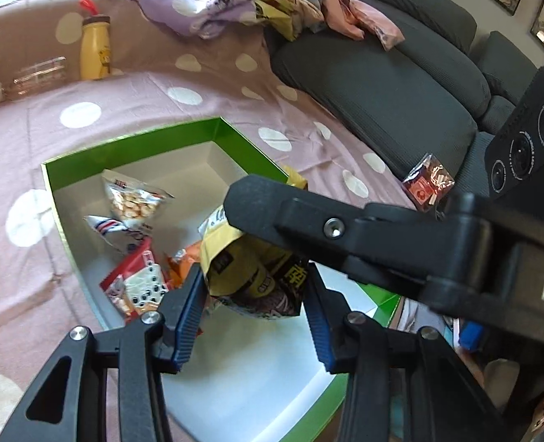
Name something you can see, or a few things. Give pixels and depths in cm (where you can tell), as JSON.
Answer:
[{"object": "green box", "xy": [141, 138], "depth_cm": 21.2}, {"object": "dotted pink bedspread", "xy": [29, 130]}]

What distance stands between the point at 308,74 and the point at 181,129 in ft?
1.936

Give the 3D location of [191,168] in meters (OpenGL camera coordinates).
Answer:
(-0.101, 0.066, -0.303)

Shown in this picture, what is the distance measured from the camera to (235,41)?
0.579m

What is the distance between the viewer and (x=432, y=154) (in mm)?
541

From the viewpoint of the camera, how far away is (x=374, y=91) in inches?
24.38

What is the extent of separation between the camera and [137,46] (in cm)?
39.8

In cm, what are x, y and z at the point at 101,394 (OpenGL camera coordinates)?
(-5.3, -5.7, -5.3)

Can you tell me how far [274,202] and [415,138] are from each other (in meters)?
0.693

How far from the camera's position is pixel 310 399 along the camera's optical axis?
187 millimetres

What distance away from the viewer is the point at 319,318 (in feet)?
0.289

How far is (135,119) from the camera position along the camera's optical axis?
0.317m

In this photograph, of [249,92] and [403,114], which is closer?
[249,92]

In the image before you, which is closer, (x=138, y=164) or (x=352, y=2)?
(x=138, y=164)

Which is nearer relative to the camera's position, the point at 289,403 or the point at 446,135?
the point at 289,403

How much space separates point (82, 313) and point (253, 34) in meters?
0.782

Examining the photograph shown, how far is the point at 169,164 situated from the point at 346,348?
26.5cm

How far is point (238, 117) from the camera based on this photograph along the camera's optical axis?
0.449m
